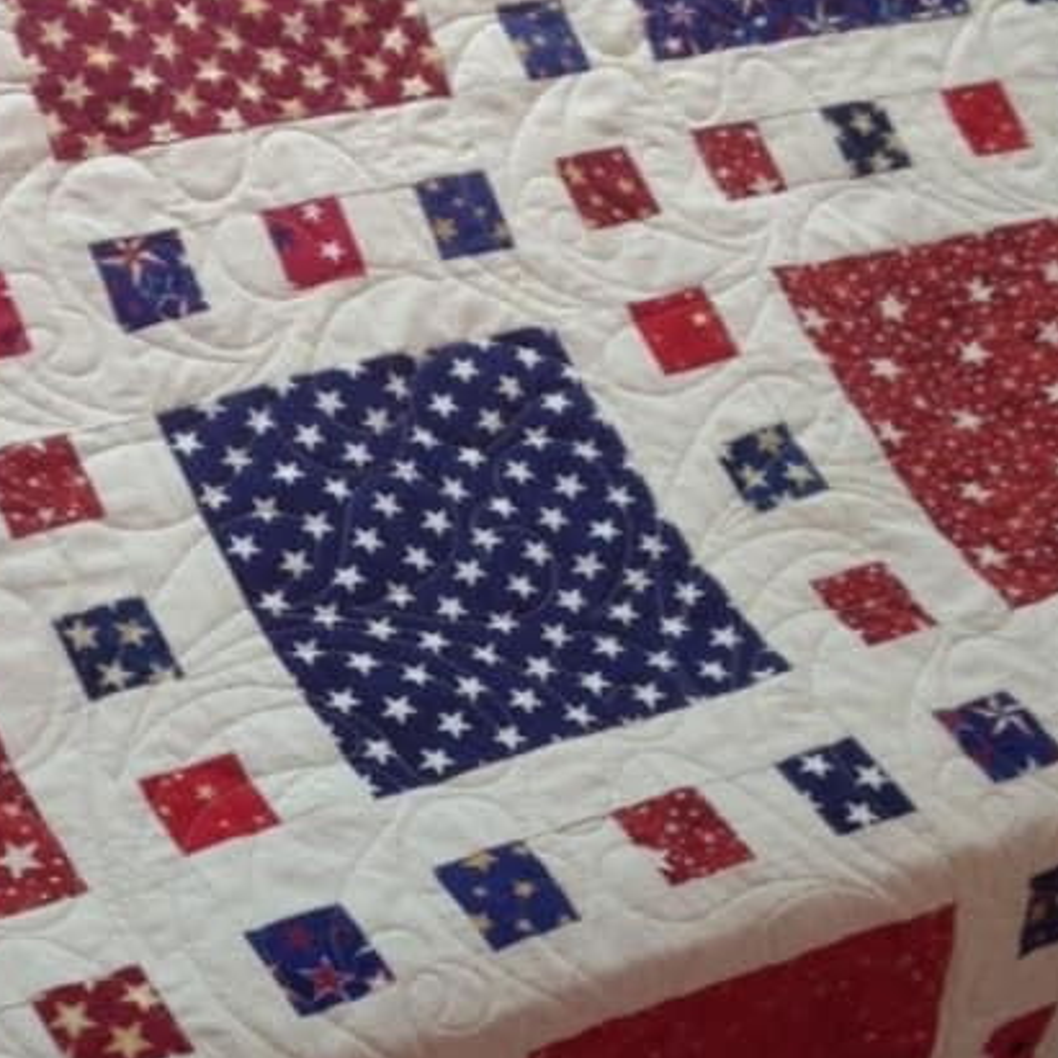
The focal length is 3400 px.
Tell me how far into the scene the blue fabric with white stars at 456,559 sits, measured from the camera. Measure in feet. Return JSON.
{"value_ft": 4.9}
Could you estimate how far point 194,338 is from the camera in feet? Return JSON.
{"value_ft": 5.0}
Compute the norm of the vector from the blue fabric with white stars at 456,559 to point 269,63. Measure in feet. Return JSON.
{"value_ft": 0.9}
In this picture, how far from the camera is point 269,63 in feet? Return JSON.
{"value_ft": 5.2}
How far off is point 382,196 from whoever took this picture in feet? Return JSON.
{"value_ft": 5.2}
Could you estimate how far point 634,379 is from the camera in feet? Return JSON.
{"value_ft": 5.2}
